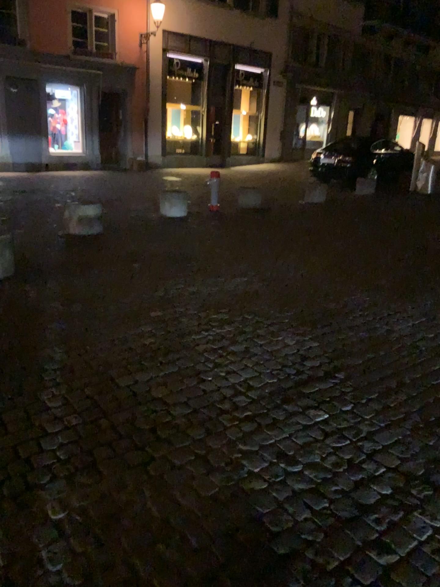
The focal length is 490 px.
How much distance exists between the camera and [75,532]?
5.52ft

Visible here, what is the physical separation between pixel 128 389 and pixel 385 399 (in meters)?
1.35

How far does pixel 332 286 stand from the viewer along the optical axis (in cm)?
436

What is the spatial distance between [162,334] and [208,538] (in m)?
1.72

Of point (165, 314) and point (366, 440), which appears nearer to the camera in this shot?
point (366, 440)

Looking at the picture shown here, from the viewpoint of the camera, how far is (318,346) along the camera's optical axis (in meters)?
3.15

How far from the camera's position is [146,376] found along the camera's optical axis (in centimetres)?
273

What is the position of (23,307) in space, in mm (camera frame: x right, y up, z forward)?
(-1489, -153, 3715)

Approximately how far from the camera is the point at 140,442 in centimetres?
216

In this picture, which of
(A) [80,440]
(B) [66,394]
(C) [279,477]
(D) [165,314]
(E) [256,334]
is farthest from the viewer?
(D) [165,314]

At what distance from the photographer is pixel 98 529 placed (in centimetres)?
169

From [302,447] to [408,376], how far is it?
98 centimetres

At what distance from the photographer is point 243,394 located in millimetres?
2578

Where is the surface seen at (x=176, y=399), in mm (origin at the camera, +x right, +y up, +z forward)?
(-219, -575, 2516)

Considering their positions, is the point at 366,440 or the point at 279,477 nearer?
the point at 279,477

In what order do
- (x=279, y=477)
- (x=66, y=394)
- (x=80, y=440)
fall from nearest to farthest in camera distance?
(x=279, y=477), (x=80, y=440), (x=66, y=394)

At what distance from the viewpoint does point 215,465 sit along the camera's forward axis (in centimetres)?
203

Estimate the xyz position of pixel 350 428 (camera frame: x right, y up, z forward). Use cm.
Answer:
(62, -67, 230)

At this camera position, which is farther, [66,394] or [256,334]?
[256,334]

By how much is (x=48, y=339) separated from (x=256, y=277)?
207cm

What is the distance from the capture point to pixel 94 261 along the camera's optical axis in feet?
16.1

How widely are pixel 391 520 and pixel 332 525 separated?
224 mm

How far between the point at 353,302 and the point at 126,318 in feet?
5.94
